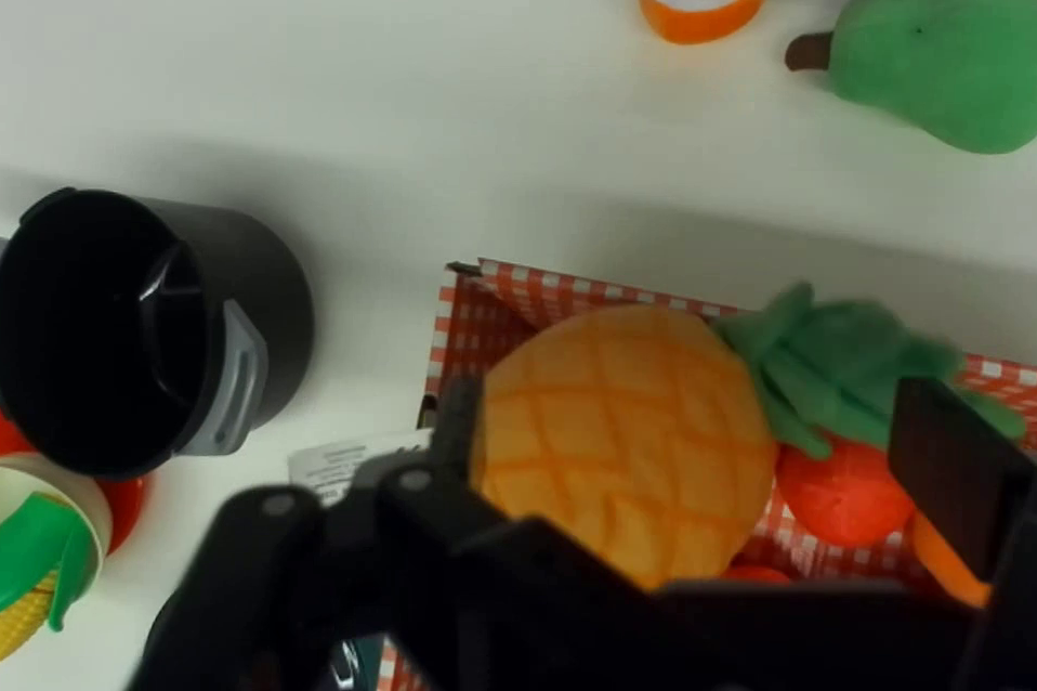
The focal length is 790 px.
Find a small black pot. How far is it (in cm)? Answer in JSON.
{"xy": [146, 297], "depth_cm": 38.9}
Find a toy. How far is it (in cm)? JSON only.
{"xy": [945, 50], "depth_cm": 28.6}
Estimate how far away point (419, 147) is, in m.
0.376
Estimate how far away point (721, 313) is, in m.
0.257
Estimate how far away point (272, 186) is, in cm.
39.0
